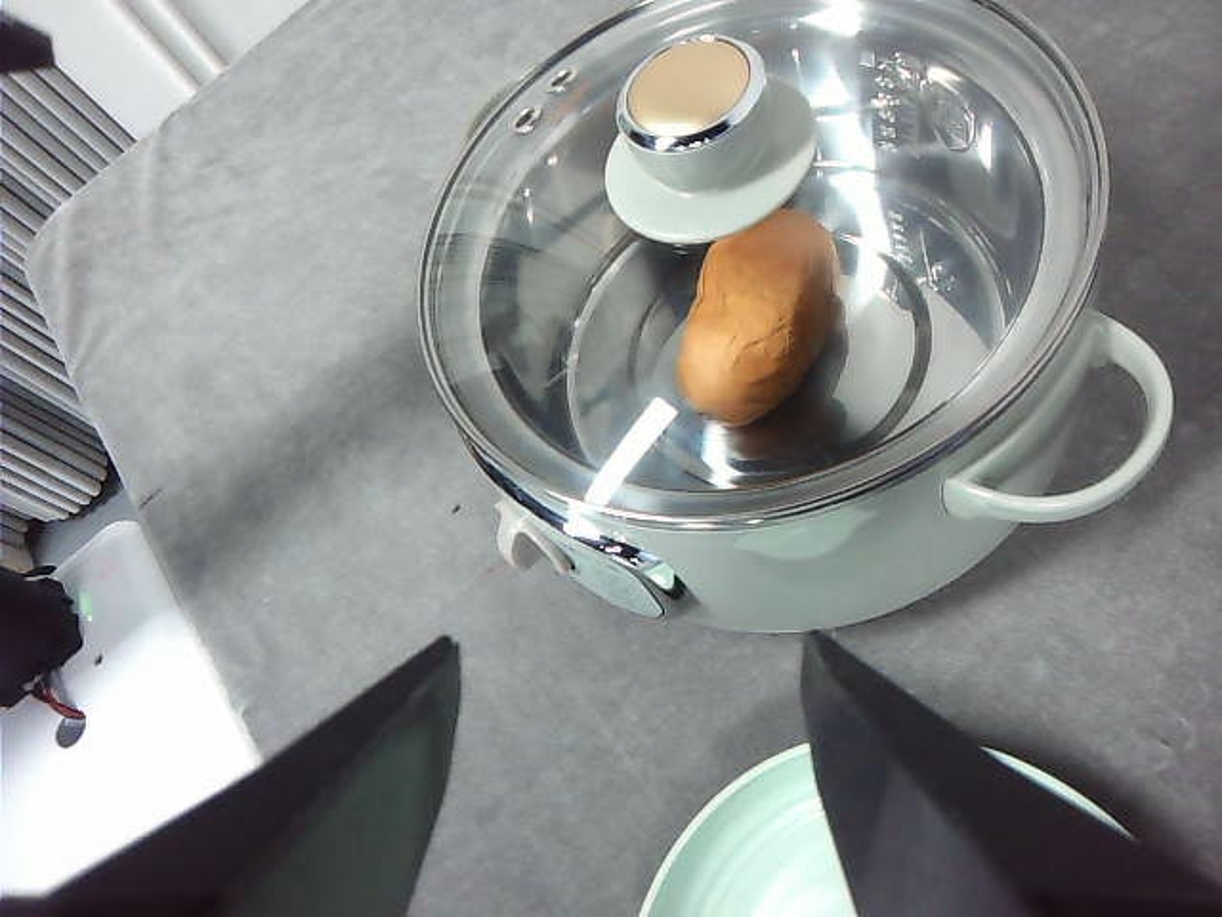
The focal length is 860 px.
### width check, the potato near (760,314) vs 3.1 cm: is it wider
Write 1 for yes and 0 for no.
1

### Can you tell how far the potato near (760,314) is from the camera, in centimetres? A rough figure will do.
Roughly 33 cm from the viewpoint.

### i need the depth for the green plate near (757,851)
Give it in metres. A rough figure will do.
Somewhere near 0.33 m.

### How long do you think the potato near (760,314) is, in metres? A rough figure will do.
Maybe 0.09 m.

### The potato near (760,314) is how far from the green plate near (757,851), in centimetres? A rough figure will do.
It comes to 21 cm.

